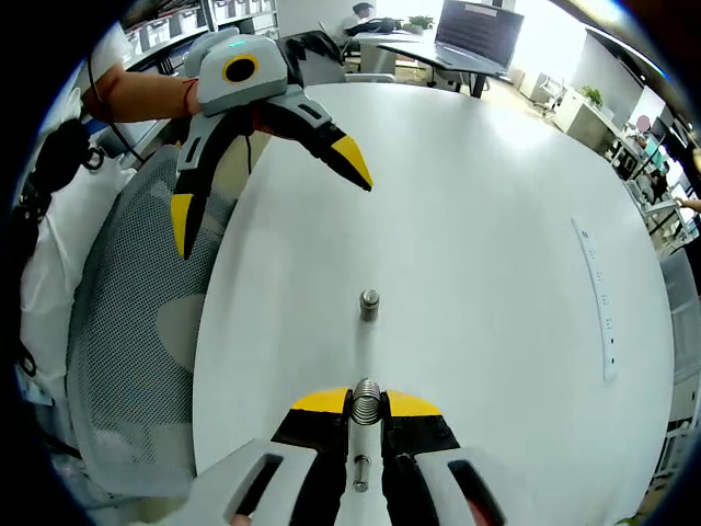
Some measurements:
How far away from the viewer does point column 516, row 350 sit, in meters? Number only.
0.211

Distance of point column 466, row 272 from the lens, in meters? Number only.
0.247

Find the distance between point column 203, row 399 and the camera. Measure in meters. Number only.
0.193

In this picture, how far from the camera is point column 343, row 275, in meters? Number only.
0.247

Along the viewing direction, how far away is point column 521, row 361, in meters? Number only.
0.205

